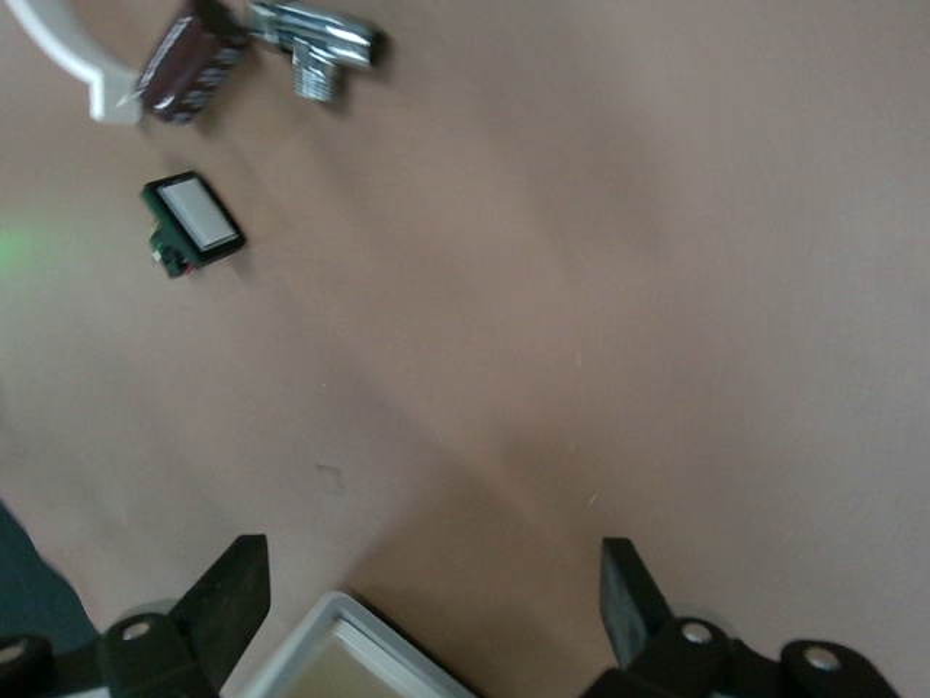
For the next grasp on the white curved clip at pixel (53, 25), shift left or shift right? left
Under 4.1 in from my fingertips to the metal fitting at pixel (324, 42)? nope
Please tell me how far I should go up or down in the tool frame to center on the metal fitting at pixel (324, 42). 8 in up
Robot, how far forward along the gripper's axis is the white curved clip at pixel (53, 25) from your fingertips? approximately 6 in
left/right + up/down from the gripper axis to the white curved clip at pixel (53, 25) 8 in to the left, 9 in up
